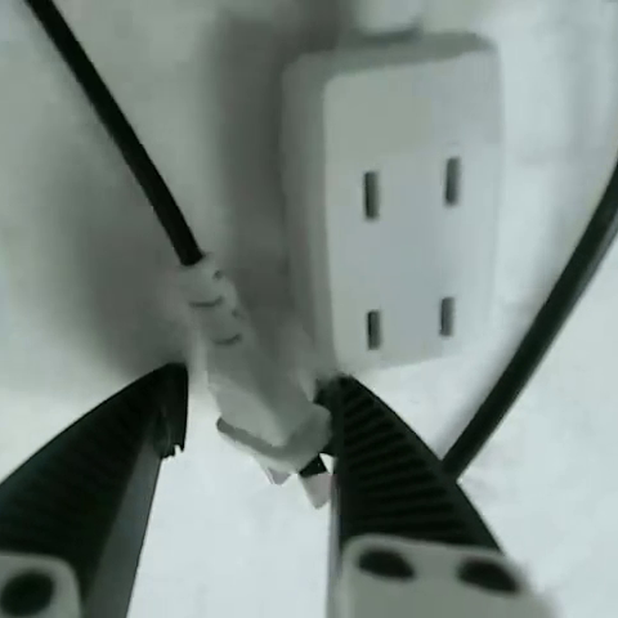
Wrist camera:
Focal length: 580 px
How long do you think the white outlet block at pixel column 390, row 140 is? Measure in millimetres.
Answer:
58 millimetres.
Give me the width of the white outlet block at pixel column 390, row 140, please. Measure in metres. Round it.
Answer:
0.04 metres.
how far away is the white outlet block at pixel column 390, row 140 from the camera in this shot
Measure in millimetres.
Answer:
96 millimetres.
